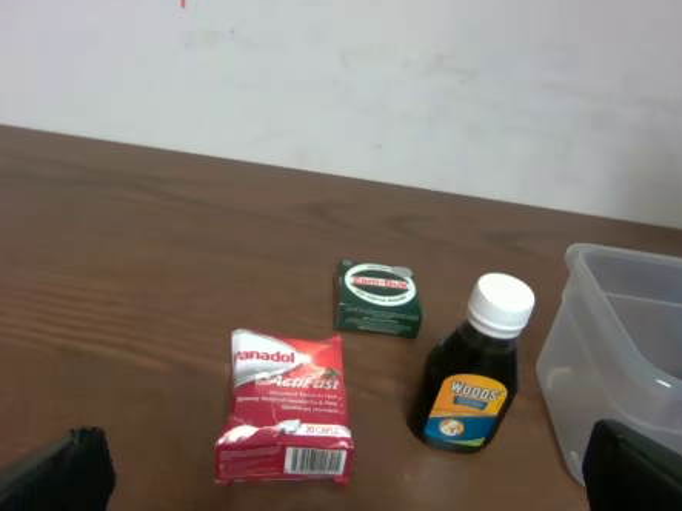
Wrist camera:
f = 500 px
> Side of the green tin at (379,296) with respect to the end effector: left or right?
Looks like right.
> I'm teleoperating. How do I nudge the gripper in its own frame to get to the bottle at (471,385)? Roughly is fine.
In the end effector's own frame, reaching the bottle at (471,385) takes a move of 7 centimetres right, 10 centimetres down and 14 centimetres forward.
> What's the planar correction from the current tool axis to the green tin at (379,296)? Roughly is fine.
The alignment correction needed for the green tin at (379,296) in the end effector's frame is 3 centimetres right and 11 centimetres down.
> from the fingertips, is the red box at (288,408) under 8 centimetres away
no
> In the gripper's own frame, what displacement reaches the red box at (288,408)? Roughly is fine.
Measured from the fingertips in the gripper frame, the red box at (288,408) lies 2 centimetres left, 11 centimetres down and 13 centimetres forward.
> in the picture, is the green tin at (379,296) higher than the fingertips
Yes.
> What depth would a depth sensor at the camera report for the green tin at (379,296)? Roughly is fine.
Its depth is about 37 centimetres.
